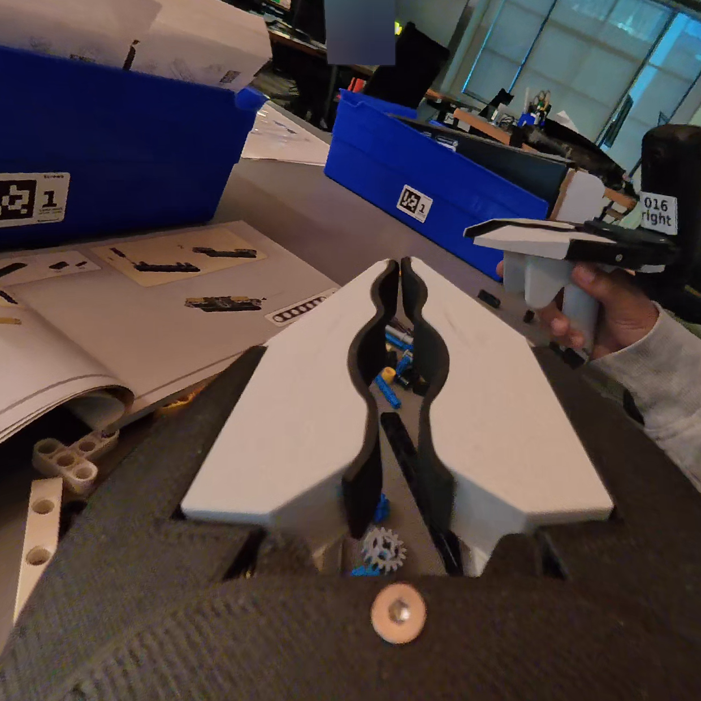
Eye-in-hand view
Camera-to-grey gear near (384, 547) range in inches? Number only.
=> 7.4
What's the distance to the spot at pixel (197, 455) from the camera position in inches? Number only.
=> 3.1
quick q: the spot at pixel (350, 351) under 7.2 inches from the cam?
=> Yep
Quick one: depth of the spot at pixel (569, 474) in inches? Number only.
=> 2.7
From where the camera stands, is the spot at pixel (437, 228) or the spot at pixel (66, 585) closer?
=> spot at pixel (66, 585)
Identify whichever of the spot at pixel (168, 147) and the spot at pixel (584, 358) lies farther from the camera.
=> spot at pixel (584, 358)
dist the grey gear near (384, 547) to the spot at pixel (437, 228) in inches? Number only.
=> 15.8
